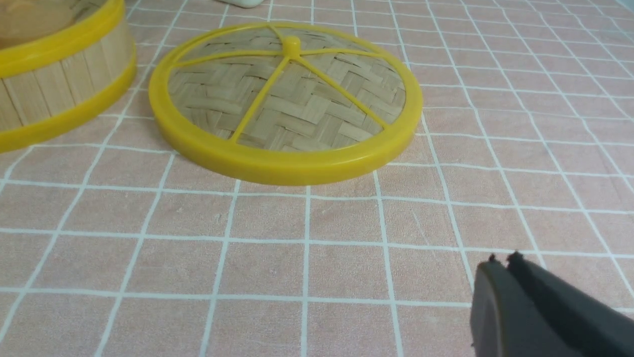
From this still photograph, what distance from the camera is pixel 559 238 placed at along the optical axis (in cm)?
29.1

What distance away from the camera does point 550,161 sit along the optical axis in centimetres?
35.0

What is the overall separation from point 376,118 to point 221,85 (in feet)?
0.396

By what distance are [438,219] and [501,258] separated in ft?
0.147

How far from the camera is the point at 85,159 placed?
1.047 feet

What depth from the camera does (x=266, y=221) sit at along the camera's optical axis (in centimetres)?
28.7

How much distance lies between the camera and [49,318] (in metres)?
0.231

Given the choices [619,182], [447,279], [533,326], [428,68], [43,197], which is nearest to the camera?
[533,326]

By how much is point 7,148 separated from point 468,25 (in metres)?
0.472

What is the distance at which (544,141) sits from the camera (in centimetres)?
37.0

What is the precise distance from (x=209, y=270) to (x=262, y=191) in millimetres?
70

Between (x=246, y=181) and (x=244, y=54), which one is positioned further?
(x=244, y=54)

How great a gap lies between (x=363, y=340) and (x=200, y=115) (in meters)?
0.196

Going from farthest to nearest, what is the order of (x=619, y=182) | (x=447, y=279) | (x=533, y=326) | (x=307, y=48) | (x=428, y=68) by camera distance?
1. (x=428, y=68)
2. (x=307, y=48)
3. (x=619, y=182)
4. (x=447, y=279)
5. (x=533, y=326)

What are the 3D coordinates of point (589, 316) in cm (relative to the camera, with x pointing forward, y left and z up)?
(8.4, -5.1, -2.6)

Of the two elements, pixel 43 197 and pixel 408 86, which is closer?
pixel 43 197

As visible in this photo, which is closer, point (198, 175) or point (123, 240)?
point (123, 240)

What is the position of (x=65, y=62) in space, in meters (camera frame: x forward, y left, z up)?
(0.319, 0.172, 0.079)

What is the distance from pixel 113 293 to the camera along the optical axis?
0.243 m

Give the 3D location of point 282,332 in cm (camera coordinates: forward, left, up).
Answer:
(23.2, 1.7, -7.8)

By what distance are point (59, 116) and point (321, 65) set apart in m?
0.197

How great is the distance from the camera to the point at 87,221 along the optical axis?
27.9cm

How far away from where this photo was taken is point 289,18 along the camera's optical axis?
1.702ft
